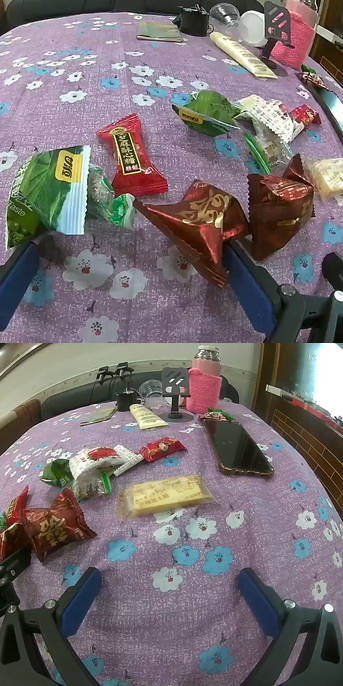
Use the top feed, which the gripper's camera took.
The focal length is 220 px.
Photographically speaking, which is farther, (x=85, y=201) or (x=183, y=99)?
(x=183, y=99)

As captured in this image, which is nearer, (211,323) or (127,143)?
(211,323)

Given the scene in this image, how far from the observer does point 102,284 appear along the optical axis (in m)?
0.093

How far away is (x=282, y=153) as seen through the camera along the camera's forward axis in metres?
0.154

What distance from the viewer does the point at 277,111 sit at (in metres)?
0.154

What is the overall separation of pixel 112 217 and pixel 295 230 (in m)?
0.101

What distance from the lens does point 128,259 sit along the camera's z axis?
0.342ft

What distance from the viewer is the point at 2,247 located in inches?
3.57

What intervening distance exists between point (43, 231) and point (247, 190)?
5.22 inches

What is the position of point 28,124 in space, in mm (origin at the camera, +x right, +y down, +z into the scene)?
(-122, -43, 154)

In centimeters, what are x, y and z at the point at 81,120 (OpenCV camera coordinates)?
(-7.3, -4.3, 16.5)

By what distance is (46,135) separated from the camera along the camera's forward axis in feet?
0.490

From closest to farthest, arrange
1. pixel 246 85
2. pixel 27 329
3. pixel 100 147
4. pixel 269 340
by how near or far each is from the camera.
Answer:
pixel 269 340 → pixel 27 329 → pixel 100 147 → pixel 246 85

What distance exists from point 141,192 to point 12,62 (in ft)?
1.023

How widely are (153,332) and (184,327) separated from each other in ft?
0.050

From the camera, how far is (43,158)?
0.308 feet

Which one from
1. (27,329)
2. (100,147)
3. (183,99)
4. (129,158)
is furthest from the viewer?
(183,99)

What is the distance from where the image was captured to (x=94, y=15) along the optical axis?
1.396ft

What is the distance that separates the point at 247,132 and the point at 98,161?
13.2cm

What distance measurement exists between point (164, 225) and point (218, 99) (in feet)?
0.371

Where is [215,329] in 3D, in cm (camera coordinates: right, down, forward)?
(2.7, 7.8, 8.7)

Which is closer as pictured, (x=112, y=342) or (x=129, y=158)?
(x=112, y=342)

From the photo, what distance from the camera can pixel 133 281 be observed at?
0.097m
